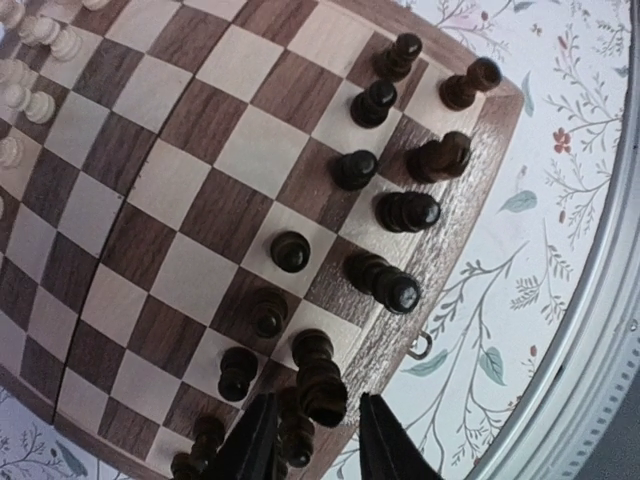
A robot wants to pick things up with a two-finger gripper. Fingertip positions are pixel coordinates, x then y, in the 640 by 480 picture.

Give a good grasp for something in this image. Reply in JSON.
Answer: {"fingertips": [[383, 143], [464, 180]]}

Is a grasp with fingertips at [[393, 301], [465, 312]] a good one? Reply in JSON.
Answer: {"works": false, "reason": "misses"}

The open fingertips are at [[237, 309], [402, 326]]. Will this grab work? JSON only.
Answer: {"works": false, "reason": "slips"}

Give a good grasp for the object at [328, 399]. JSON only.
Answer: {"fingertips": [[271, 399], [366, 336]]}

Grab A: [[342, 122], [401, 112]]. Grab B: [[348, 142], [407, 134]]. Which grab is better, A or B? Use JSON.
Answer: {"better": "A", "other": "slips"}

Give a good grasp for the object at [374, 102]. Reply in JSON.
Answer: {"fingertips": [[337, 113], [402, 107]]}

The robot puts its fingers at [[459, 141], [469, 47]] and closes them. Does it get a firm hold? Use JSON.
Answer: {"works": true}

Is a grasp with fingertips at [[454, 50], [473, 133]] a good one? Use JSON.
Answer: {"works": true}

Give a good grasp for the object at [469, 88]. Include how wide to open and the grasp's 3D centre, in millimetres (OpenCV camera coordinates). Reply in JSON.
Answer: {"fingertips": [[435, 59], [483, 125]], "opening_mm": 36, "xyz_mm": [64, -64, 135]}

